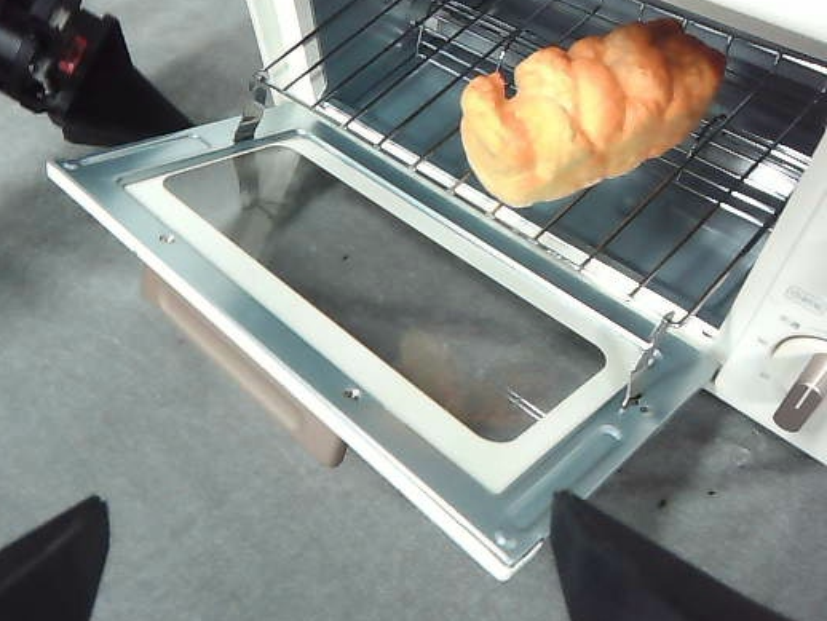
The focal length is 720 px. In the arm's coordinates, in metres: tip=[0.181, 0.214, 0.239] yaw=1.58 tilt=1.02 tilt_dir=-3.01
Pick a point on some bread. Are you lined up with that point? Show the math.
Bread: pixel (596, 109)
Where the gripper would land if it went straight down: below the picture
Gap right in the picture: about 0.093 m
Gap up in the picture: about 0.200 m
Picture right, in the arm's axes = (cos(yaw), sin(yaw)) = (cos(1.58), sin(1.58)) = (-0.009, 1.000)
Picture up, in the arm's axes = (-sin(yaw), cos(yaw)) = (-1.000, -0.009)
Move = gap right * picture right + gap up * picture up = 0.093 * (-0.009, 1.000) + 0.200 * (-1.000, -0.009) = (-0.201, 0.091) m
Target = tip + move = (0.181, 0.214) + (-0.201, 0.091) = (-0.020, 0.305) m
Distance to move = sqrt((-0.201)^2 + 0.091^2) = 0.221 m
Lined up (within 0.02 m)? 0.221 >= 0.02, so no
